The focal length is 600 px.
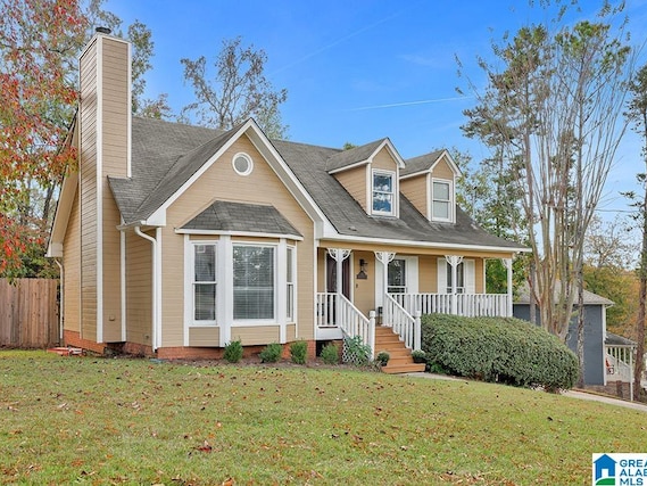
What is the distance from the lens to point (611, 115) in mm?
18128

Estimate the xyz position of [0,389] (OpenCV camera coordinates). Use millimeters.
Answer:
(-4496, 2042, 8256)

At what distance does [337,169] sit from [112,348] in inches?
352

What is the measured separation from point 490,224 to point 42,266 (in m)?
20.3

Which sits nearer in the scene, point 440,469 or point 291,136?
point 440,469

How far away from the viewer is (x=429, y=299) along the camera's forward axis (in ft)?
55.7

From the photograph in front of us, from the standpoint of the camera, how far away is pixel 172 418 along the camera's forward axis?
692cm

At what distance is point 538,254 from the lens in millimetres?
21236

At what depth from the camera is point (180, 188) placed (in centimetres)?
1277

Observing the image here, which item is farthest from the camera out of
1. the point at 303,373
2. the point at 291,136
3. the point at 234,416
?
the point at 291,136

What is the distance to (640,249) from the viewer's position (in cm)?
3102

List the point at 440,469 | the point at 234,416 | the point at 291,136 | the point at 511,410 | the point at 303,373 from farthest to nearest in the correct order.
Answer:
the point at 291,136 → the point at 303,373 → the point at 511,410 → the point at 234,416 → the point at 440,469

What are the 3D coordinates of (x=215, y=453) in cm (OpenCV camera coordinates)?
(-102, 198, 561)

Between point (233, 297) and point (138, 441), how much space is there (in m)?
7.25

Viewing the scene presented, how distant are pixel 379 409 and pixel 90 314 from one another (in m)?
9.08

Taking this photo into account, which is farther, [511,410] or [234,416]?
[511,410]

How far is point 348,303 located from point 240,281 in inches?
131

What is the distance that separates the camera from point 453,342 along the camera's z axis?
1476cm

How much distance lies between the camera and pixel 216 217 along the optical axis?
42.9 feet

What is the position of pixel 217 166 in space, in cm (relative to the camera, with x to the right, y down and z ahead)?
(-241, -174, 1361)

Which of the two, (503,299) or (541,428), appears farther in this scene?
(503,299)

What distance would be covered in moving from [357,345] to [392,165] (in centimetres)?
663

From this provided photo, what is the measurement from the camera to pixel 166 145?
16.4 m
